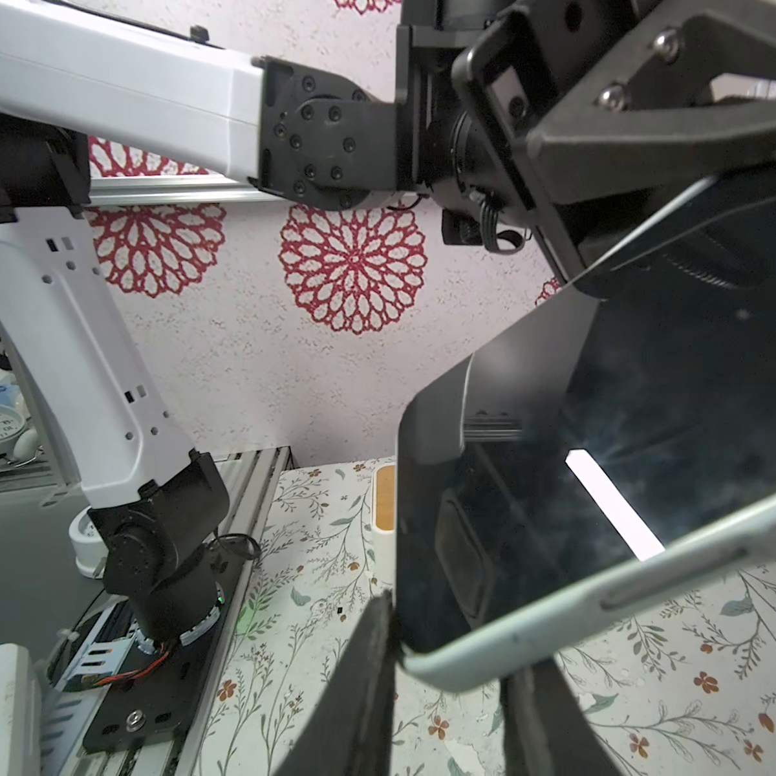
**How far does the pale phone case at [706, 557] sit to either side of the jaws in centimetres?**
Right by 3.5 cm

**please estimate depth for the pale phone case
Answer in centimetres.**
Roughly 5.9 cm

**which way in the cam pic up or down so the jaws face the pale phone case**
Up

